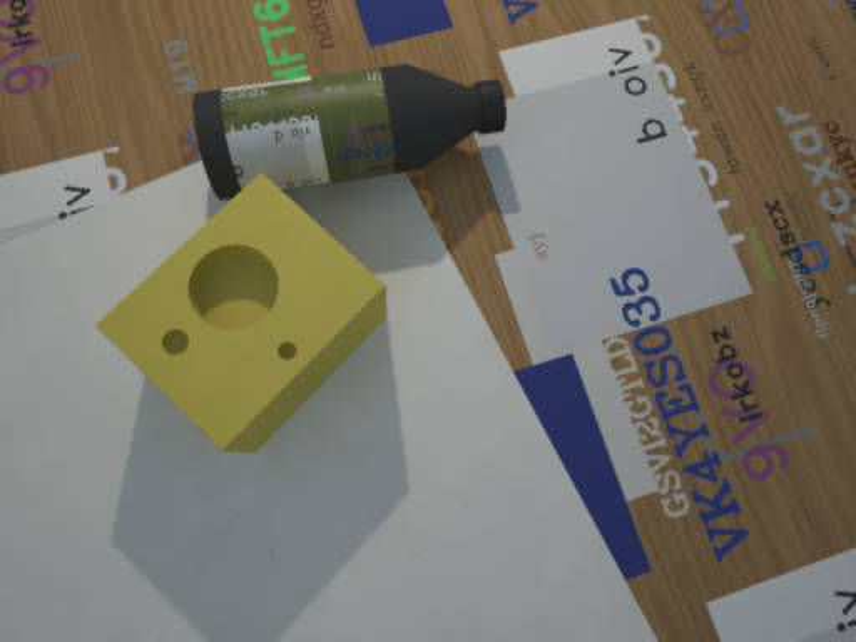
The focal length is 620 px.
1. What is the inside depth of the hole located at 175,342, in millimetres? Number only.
7
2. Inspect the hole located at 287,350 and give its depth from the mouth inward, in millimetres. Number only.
6
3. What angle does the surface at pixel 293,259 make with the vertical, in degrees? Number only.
90
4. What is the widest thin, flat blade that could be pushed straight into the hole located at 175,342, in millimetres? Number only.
12
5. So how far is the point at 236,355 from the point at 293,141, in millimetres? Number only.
120
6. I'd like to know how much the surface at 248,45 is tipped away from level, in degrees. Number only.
0
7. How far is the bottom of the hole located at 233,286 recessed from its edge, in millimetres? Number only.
17
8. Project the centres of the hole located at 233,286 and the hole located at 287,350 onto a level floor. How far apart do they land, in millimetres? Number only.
41
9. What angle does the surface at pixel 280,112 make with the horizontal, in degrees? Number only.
5
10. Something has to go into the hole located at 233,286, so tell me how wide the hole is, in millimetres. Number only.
43
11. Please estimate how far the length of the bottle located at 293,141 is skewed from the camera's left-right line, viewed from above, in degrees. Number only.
11
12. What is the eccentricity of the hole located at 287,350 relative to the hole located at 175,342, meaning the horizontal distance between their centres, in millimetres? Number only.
52
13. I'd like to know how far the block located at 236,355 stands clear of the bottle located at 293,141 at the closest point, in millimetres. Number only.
10
